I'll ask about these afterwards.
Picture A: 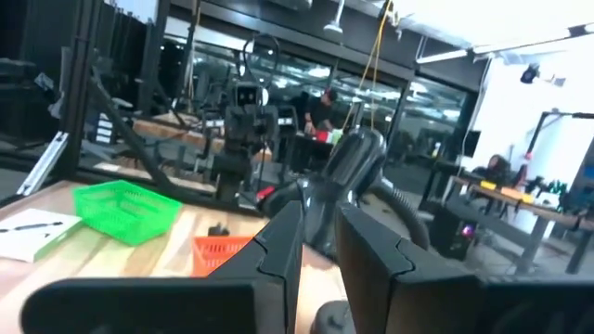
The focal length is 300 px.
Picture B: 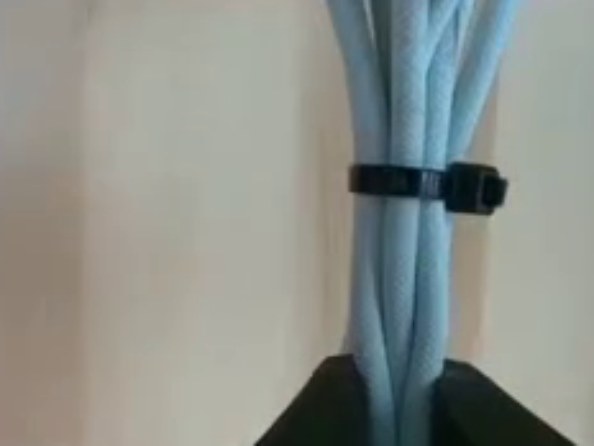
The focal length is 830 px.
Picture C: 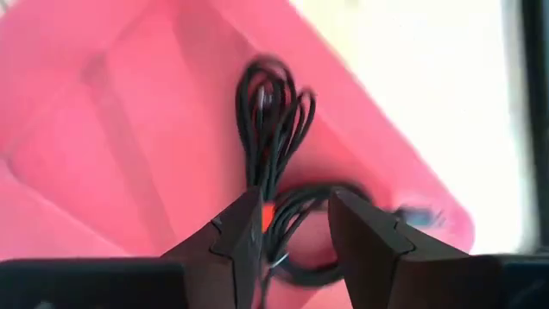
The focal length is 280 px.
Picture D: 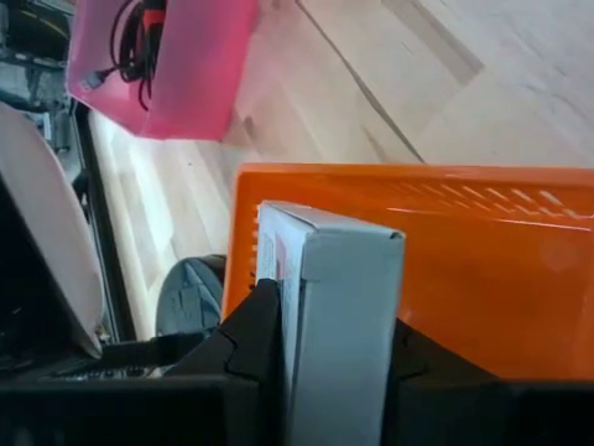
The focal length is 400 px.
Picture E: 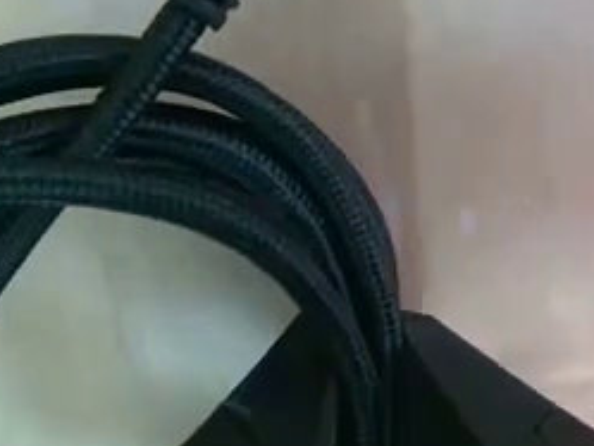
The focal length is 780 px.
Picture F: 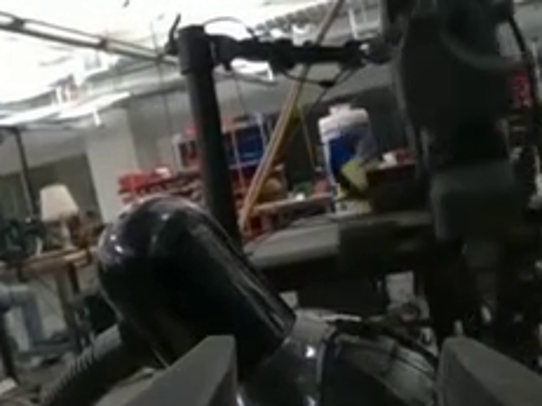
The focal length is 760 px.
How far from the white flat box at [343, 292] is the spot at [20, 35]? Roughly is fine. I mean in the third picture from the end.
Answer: 3.3 metres
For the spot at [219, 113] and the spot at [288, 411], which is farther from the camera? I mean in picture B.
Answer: The spot at [219, 113]
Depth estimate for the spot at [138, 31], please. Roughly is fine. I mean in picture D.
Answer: 0.4 metres
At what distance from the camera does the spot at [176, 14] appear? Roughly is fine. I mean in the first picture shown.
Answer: 3.0 metres
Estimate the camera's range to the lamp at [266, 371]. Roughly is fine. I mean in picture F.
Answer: 0.3 metres
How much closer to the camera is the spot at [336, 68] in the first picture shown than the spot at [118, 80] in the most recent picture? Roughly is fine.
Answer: 1.5 metres
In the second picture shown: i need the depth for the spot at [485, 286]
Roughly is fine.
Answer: 0.2 metres
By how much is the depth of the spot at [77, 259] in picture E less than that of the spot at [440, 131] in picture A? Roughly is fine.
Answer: 4.1 metres
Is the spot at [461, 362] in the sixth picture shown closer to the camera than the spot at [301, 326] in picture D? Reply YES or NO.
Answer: NO
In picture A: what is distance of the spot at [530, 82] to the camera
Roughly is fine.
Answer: 3.8 metres
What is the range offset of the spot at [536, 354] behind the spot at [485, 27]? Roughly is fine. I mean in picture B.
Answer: 0.1 metres
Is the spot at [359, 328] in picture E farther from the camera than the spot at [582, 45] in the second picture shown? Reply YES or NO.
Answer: NO
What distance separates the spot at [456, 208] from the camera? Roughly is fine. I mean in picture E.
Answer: 0.1 metres
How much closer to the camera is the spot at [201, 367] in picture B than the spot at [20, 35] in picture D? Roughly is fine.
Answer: 2.3 metres
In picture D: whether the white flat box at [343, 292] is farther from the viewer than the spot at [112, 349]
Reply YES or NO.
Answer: NO
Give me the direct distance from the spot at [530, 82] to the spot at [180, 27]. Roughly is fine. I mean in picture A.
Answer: 4.2 metres
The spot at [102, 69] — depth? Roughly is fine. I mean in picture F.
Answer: 5.4 metres
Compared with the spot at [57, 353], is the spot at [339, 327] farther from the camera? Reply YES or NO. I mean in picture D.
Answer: NO
